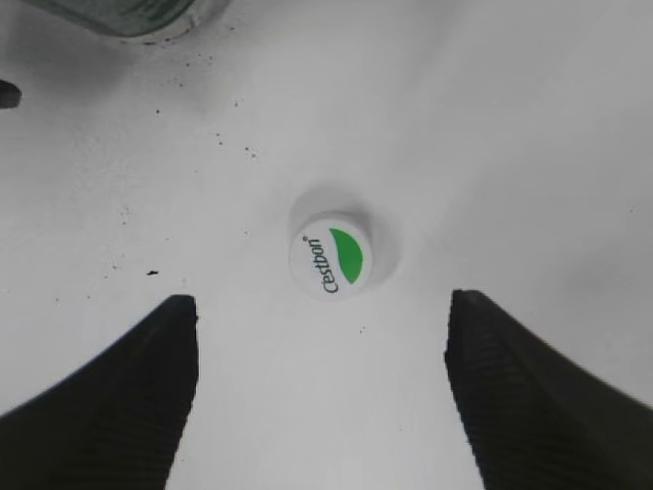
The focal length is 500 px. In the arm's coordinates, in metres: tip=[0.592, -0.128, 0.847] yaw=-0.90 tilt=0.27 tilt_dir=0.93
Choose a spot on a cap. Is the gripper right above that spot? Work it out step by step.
Cap: pixel (332, 254)
Going straight down, the gripper lands at: (332, 272)
Error right in the image ≈ 0.000 m
Error up in the image ≈ 0.006 m
Image right, in the arm's axes = (cos(yaw), sin(yaw)) = (cos(-0.90), sin(-0.90)) = (0.622, -0.783)
Image up, in the arm's axes = (-sin(yaw), cos(yaw)) = (0.783, 0.622)
Move = error right × image right + error up × image up = 0.000 × (0.622, -0.783) + 0.006 × (0.783, 0.622) = (0.005, 0.004) m
Goal = tip + move = (0.592, -0.128) + (0.005, 0.004) = (0.597, -0.124) m
Distance to move = √(0.005² + 0.004²) = 0.006 m
Lined up (within 0.02 m)? 0.006 < 0.02, so yes
